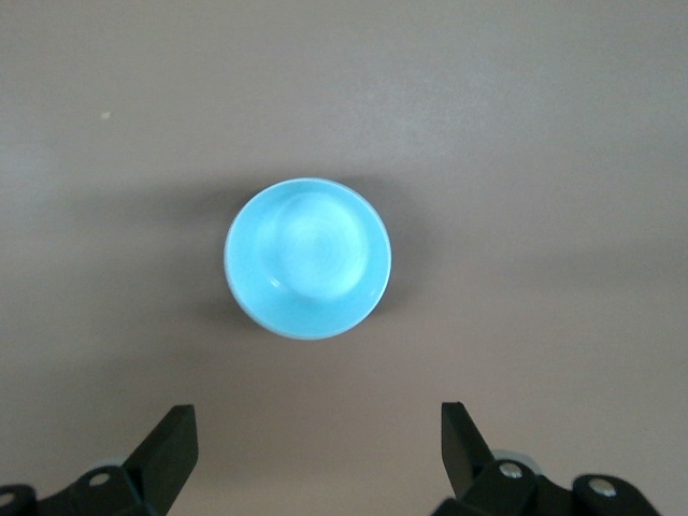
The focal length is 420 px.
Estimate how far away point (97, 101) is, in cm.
31.8
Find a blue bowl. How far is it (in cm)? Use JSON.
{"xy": [309, 258], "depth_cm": 34.8}
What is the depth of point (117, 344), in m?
0.364
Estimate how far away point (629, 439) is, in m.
0.395
